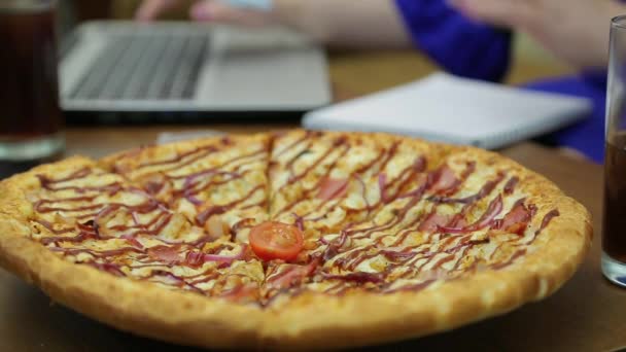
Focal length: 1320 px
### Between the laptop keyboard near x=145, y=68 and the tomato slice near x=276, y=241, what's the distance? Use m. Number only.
0.57

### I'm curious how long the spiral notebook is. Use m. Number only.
0.27

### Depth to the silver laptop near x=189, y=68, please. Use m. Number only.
1.43

